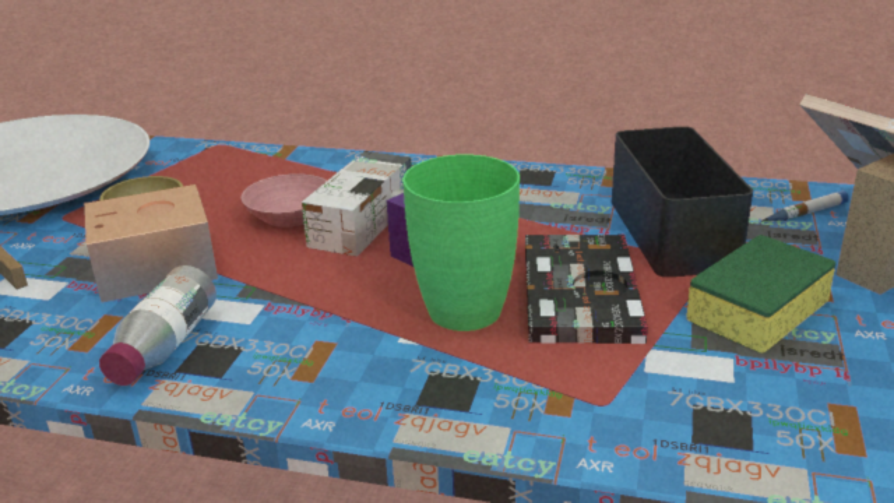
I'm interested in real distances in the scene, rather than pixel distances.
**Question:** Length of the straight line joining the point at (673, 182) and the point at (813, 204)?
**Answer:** 0.136 m

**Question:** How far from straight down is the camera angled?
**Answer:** 61 deg

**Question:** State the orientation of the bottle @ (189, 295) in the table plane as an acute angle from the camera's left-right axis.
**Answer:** 76 deg

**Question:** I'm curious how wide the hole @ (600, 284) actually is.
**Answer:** 0.046 m

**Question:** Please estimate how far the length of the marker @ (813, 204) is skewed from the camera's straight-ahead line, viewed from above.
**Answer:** 65 deg

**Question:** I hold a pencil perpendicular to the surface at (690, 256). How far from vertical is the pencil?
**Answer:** 90 deg

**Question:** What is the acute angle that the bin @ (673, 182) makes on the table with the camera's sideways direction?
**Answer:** 84 deg

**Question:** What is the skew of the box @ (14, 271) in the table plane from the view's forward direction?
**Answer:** 42 deg

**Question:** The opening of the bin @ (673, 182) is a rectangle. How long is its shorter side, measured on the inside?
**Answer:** 0.076 m

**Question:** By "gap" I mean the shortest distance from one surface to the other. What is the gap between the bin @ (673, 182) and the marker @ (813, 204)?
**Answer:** 0.047 m

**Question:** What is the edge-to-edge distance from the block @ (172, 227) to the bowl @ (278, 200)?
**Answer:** 0.042 m

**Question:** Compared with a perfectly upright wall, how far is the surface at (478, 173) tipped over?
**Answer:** 1 deg

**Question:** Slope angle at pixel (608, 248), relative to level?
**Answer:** 0 deg

